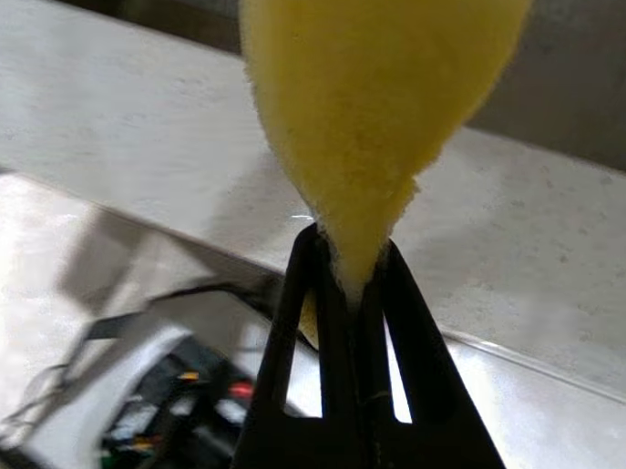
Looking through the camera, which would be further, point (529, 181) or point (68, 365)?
point (68, 365)

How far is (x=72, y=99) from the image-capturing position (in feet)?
1.13

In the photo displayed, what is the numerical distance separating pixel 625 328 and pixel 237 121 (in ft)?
0.74

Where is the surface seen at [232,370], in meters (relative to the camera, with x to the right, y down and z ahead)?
(-0.141, 0.240, 1.015)

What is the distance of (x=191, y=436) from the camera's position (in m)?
1.02

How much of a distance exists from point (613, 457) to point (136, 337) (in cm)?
94.7

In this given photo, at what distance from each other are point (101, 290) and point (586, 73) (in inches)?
44.06

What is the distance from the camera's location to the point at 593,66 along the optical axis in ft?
1.58

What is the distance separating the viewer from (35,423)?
1.06 m

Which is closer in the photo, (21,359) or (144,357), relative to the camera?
(144,357)

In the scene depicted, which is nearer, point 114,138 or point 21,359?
point 114,138

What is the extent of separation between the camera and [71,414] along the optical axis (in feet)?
3.40

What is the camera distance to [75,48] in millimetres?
342

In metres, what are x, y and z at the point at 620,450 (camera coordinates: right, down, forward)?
(0.601, 0.424, 1.144)

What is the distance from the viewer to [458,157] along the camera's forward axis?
30.5 centimetres

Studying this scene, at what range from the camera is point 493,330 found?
0.991ft

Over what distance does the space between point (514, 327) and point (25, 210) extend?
1.30 meters

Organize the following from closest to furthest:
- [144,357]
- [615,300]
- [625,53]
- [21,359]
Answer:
[615,300], [625,53], [144,357], [21,359]

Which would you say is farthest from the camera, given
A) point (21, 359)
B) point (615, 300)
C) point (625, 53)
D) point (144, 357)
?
point (21, 359)

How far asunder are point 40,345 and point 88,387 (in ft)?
1.27

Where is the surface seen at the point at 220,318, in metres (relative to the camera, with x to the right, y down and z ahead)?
(-0.161, 0.148, 1.017)

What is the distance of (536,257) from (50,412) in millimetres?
1011

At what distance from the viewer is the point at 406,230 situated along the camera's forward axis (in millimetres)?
311
